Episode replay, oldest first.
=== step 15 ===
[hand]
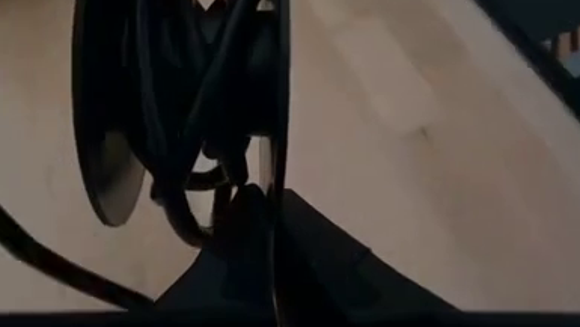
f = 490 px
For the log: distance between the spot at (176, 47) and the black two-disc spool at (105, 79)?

approx. 17 millimetres

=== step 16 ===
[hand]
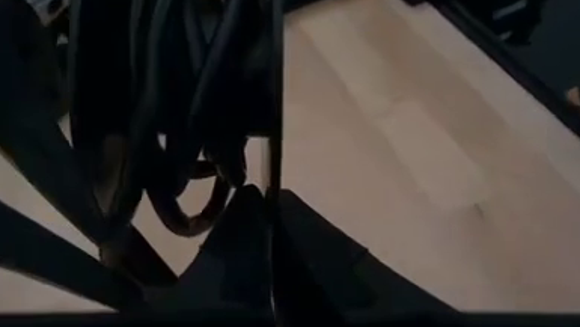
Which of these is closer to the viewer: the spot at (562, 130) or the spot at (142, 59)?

the spot at (142, 59)

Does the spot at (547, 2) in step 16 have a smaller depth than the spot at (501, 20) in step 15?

no

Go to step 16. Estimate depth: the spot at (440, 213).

approx. 351 millimetres

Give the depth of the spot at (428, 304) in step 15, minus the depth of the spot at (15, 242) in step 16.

-47 millimetres

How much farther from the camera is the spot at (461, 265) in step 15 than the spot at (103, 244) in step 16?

179 millimetres

